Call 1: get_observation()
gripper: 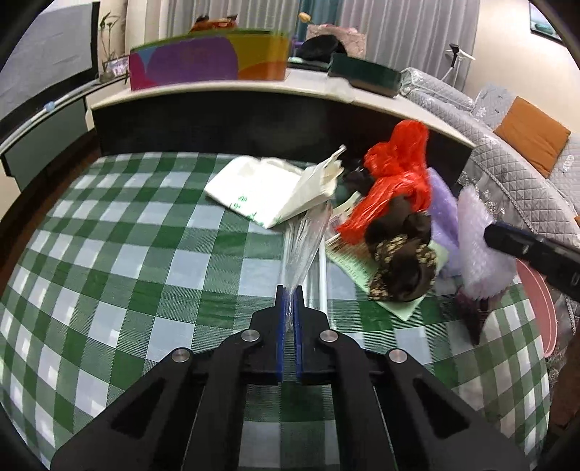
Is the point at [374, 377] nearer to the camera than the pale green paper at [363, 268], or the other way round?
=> The point at [374, 377]
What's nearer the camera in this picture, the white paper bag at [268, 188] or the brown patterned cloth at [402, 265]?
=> The brown patterned cloth
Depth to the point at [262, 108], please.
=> 22.9 cm
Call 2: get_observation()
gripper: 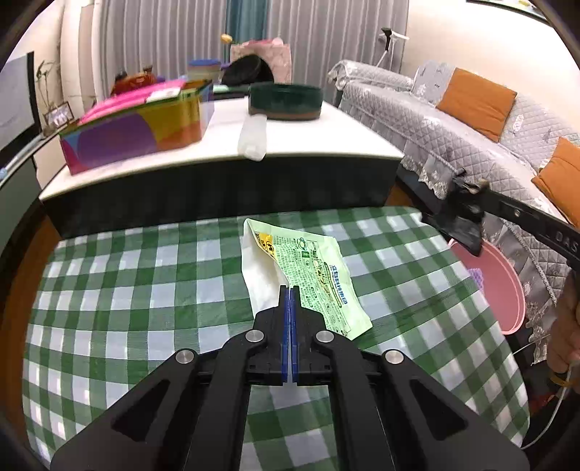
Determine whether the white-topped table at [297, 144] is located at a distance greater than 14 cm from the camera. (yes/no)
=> Yes
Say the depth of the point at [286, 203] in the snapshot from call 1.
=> 20.5 cm
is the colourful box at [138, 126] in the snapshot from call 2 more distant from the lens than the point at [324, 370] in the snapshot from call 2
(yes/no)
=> Yes
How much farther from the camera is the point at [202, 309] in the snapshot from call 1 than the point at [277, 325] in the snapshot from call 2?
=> 5.0 cm
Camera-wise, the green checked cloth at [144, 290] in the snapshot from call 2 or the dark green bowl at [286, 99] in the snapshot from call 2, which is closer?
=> The green checked cloth
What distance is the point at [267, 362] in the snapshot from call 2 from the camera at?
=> 6.9 cm
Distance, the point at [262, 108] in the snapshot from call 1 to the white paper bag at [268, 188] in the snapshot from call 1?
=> 10.0 cm
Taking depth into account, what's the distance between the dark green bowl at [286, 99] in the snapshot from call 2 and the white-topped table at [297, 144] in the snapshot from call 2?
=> 12.8 cm
